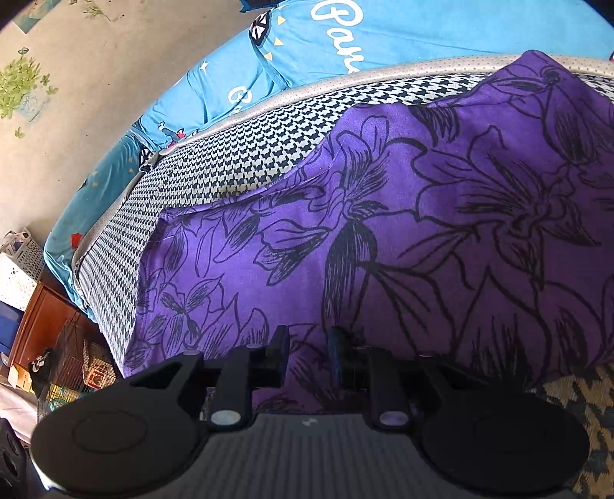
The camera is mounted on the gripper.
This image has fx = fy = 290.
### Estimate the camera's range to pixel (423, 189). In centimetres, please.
14.0 centimetres.

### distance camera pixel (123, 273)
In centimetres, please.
46.5 centimetres.

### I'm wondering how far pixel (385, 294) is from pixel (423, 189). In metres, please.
0.061 metres.

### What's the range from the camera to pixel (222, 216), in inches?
11.2 inches.

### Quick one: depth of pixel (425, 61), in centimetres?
28.8 centimetres.

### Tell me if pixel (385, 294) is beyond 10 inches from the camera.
No.

